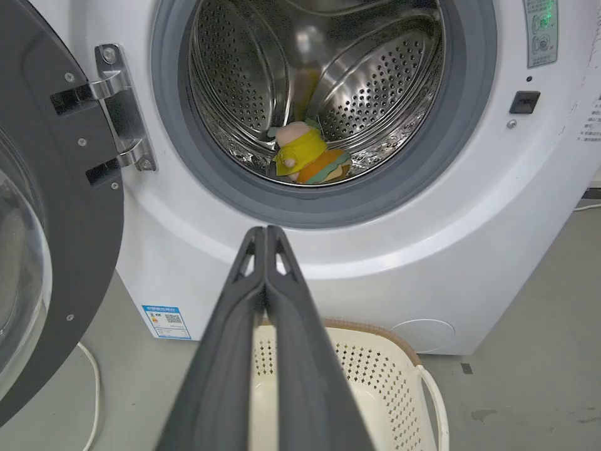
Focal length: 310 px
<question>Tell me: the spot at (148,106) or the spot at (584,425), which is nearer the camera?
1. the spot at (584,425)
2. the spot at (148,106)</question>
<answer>2</answer>
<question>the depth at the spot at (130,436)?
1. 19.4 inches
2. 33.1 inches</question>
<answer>1</answer>
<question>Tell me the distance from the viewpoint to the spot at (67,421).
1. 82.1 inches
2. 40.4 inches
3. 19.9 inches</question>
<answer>3</answer>
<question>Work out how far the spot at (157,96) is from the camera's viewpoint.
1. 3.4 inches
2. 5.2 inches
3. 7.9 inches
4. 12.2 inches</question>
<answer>4</answer>
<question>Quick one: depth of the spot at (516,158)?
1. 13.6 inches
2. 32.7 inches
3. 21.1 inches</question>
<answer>1</answer>
